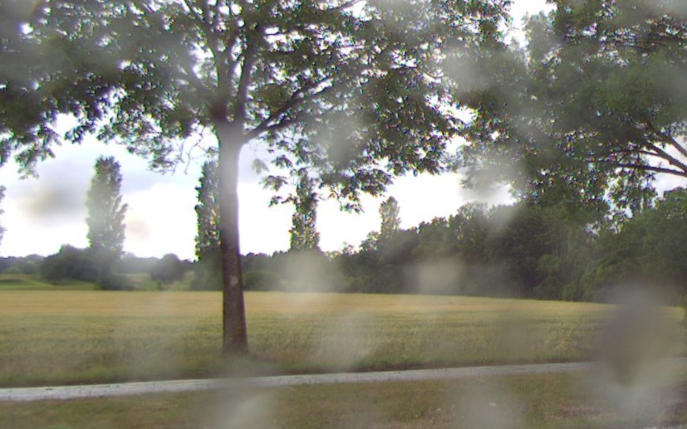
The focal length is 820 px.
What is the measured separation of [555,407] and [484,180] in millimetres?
12946

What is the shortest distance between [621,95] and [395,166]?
5649mm

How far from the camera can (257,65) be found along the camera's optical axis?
13666 mm

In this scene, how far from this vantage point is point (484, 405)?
993 cm

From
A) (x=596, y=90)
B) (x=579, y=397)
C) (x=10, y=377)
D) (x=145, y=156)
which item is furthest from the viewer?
(x=145, y=156)

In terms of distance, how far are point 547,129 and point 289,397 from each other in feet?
37.6

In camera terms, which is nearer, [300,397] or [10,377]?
[300,397]

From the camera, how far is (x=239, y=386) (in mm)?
11523

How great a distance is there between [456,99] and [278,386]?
21.3 feet

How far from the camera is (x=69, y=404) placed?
34.3 ft

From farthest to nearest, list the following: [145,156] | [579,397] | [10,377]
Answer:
1. [145,156]
2. [10,377]
3. [579,397]

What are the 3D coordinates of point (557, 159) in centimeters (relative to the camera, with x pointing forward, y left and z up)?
(1835, -489, 123)

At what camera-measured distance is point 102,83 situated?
12.6m

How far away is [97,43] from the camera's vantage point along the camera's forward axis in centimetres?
1170

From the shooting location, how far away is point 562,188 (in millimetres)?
17880

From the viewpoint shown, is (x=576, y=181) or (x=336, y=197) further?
(x=336, y=197)

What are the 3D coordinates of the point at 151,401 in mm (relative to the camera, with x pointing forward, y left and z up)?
(10641, 2293, -2220)

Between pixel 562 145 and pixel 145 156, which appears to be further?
pixel 145 156

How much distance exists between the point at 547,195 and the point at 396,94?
5.57m

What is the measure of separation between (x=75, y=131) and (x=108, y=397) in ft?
13.3

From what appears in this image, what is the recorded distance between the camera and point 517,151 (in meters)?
19.7

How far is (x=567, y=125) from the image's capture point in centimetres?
2098

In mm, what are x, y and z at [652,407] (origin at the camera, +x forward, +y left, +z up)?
(9325, -3706, -2244)
